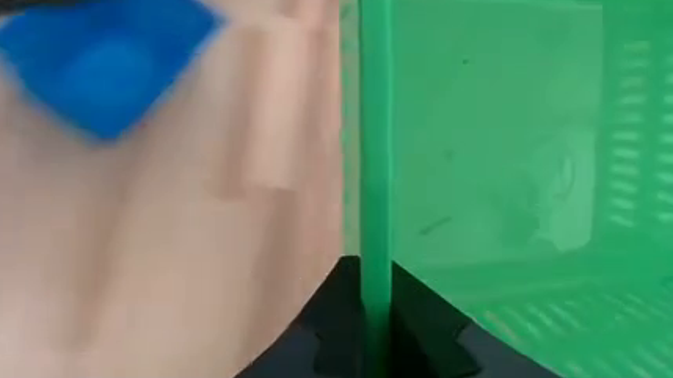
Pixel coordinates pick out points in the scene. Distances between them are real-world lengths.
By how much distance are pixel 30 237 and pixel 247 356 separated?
0.18 m

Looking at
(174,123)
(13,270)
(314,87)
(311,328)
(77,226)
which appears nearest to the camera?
(311,328)

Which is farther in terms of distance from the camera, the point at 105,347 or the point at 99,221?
the point at 99,221

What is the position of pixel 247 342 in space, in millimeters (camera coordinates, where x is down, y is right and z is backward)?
(120, -70, -396)

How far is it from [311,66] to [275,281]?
0.776ft

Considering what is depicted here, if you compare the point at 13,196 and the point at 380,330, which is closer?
the point at 380,330

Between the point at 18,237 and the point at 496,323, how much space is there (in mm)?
328

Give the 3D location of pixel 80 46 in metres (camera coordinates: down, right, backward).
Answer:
(-0.124, -0.223, -0.435)

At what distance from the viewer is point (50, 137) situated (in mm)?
395

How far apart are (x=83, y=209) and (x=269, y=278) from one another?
0.507 feet

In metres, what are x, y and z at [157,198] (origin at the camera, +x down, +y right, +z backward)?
(0.008, -0.146, -0.412)

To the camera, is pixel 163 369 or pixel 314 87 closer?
pixel 163 369

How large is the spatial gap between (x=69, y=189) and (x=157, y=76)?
0.429 ft

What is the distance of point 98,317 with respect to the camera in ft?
1.18

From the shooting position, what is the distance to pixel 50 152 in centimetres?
39.1

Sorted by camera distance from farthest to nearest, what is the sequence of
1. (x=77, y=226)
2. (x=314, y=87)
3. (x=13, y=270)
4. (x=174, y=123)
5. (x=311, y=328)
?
(x=314, y=87), (x=174, y=123), (x=77, y=226), (x=13, y=270), (x=311, y=328)

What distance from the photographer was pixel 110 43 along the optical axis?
44.8 cm

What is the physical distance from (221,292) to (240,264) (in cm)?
2.8

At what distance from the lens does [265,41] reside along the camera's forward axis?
52.7cm

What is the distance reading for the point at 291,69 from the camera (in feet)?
1.73

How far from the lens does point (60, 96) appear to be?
402mm

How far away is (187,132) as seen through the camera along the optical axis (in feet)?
1.47

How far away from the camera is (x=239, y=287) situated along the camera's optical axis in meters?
0.41
